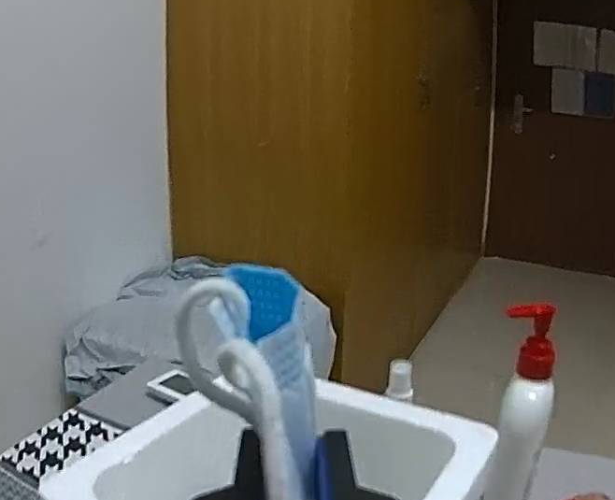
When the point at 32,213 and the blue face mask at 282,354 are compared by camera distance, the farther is the point at 32,213.
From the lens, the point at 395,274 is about 2.0 metres away.
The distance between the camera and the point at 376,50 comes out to 1.6 metres.
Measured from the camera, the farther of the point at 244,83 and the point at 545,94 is the point at 545,94.
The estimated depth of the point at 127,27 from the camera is 1.5 metres.
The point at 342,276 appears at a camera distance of 1.6 metres.
